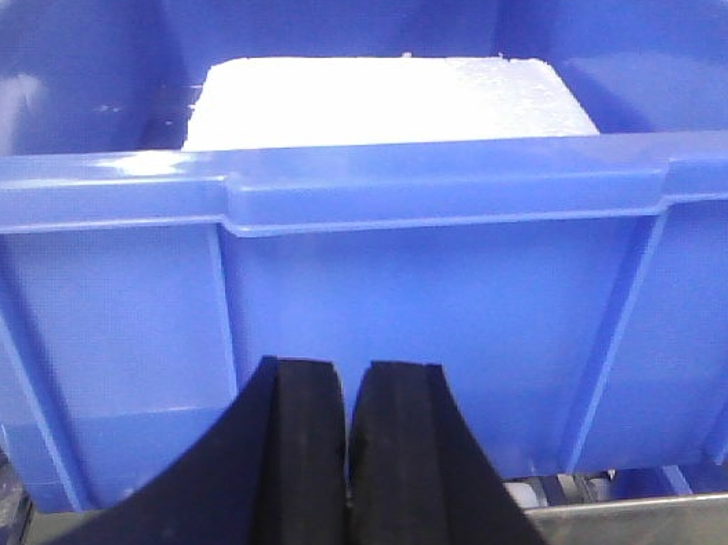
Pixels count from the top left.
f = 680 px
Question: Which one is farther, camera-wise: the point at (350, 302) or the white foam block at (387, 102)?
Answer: white foam block at (387, 102)

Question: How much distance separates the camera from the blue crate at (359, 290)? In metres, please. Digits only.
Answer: 0.227

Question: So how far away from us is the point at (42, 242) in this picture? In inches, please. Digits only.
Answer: 7.8

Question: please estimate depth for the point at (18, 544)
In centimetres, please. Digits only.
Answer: 27.7

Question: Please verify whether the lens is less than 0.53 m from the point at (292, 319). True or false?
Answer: True

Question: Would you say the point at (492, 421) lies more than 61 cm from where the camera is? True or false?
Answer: False

